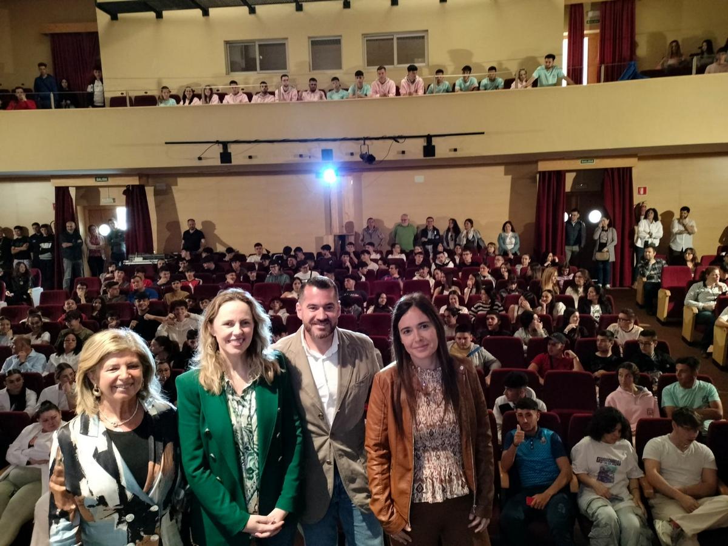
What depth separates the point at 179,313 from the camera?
5844 millimetres

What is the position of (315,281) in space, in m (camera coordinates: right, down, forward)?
(-0.19, 0.03, 2.00)

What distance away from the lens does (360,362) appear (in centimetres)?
205

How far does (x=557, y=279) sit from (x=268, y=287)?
4059 millimetres

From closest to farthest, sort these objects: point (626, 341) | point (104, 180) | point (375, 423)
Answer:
point (375, 423)
point (626, 341)
point (104, 180)

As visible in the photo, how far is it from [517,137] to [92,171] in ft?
26.2

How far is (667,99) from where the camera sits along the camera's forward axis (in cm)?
874

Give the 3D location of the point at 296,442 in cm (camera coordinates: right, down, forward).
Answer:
(-25, 61, 191)

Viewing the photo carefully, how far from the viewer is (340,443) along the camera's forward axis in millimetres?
1982

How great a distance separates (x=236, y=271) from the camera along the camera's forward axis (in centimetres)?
901

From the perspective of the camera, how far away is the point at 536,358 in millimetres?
4723

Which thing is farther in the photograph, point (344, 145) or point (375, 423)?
point (344, 145)

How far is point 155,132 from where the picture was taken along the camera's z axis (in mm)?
9773

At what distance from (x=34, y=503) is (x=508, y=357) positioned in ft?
12.7

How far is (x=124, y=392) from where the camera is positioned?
1691mm

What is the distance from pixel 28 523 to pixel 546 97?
9.05 metres

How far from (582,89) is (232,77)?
6.79 metres

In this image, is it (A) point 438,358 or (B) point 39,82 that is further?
(B) point 39,82

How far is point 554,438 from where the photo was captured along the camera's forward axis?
3.05 meters

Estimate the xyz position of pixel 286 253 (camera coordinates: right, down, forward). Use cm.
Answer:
(-139, -34, 951)

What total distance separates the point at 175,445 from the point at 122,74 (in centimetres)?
1111

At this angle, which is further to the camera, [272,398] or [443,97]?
[443,97]

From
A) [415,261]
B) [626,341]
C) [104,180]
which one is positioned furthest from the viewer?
[104,180]
